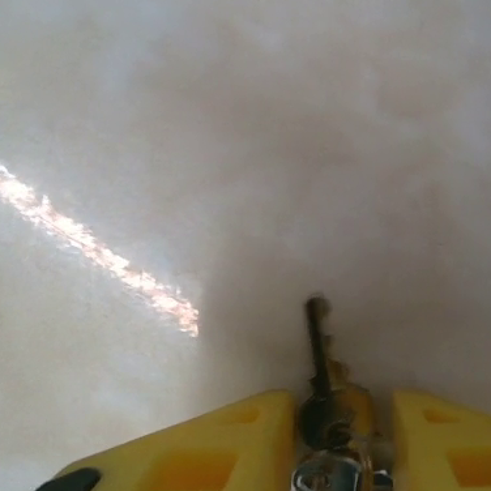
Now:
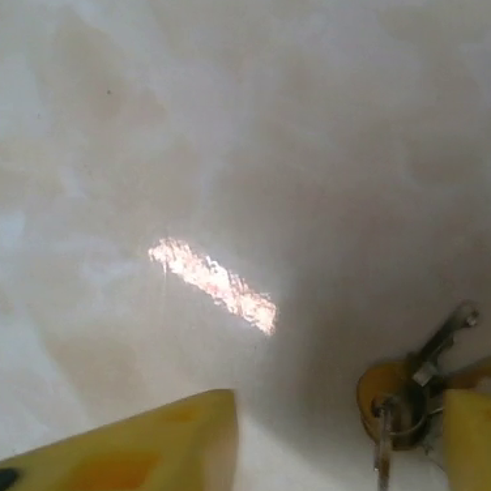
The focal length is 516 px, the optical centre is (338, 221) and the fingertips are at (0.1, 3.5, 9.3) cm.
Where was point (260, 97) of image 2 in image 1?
out of view
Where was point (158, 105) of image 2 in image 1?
out of view
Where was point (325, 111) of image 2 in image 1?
[288, 11]
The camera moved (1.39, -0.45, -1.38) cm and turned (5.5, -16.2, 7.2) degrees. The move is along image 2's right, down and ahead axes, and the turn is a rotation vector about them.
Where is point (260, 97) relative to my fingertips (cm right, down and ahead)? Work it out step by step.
Match in image 1: out of view, so can't triangulate
Estimated depth ≈ 9.9 cm
Right of the camera = (x - centre x) × depth / focal length = (260 - 338) × 9.9 / 516 = -1.5 cm
Down from the camera = (y - centre y) × depth / focal length = (97 - 221) × 9.9 / 516 = -2.4 cm
Offset = (right, down, depth) - fingertips = (-1.5, -2.4, 9.9) - (0.1, 3.5, 9.3) = (-1.6, -5.9, 0.6) cm
Would the fingertips close on that exact spot? no
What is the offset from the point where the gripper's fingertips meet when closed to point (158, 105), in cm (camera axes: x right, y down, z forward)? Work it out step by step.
Match in image 1: out of view, so can't triangulate
Estimated depth ≈ 10.5 cm
Right of the camera = (x - centre x) × depth / focal length = (158 - 338) × 10.5 / 516 = -3.7 cm
Down from the camera = (y - centre y) × depth / focal length = (105 - 221) × 10.5 / 516 = -2.4 cm
Offset = (right, down, depth) - fingertips = (-3.7, -2.4, 10.5) - (0.1, 3.5, 9.3) = (-3.8, -5.9, 1.2) cm
Would the fingertips close on that exact spot? no
